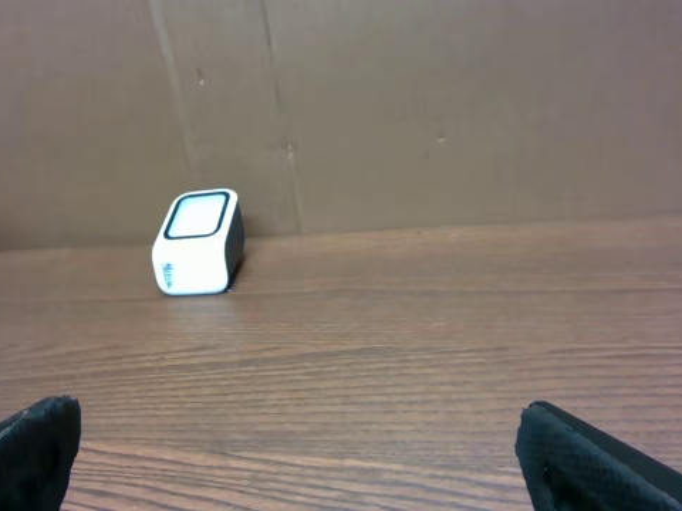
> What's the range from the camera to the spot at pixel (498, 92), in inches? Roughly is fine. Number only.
21
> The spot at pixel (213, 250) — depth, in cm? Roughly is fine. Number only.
50
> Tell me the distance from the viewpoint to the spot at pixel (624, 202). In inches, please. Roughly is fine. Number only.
22
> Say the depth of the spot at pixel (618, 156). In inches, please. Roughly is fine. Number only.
22
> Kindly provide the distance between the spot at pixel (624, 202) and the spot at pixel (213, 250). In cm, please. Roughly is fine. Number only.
48
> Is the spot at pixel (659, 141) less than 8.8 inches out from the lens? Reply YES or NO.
NO.
